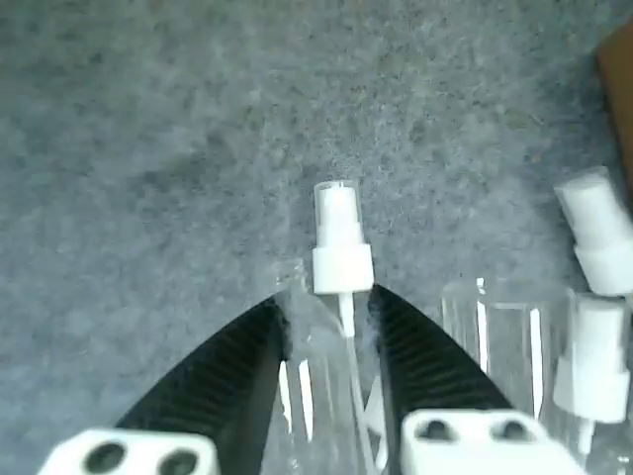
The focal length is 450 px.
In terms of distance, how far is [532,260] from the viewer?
0.557ft

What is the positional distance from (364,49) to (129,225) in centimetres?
11.9

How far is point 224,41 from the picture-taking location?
17.6 centimetres

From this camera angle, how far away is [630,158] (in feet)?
0.520

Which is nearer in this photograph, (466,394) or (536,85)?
(466,394)

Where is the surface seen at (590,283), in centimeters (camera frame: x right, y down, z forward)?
(9.7, 1.6, 15.9)

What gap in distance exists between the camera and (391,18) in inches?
6.62

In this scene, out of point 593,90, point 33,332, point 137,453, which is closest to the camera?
point 137,453

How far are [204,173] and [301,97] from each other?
0.050 metres

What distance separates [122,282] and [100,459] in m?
0.127

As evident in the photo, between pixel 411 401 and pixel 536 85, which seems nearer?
pixel 411 401

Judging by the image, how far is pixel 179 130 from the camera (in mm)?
182

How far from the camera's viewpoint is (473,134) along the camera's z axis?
16.8 centimetres

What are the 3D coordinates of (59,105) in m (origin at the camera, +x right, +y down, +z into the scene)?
(-0.107, -0.055, 0.187)

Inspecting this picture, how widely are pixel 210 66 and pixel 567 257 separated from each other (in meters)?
0.156

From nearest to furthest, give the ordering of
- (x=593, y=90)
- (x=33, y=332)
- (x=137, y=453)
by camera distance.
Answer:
(x=137, y=453) < (x=593, y=90) < (x=33, y=332)

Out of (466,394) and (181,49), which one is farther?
(181,49)

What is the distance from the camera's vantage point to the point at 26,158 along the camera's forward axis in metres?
0.191

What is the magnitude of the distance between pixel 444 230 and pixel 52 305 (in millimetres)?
169

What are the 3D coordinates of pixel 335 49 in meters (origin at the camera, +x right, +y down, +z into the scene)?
(0.008, -0.072, 0.172)

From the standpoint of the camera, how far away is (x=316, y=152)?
0.176 metres

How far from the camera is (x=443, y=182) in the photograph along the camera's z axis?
0.171m

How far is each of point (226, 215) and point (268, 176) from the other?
0.92 inches
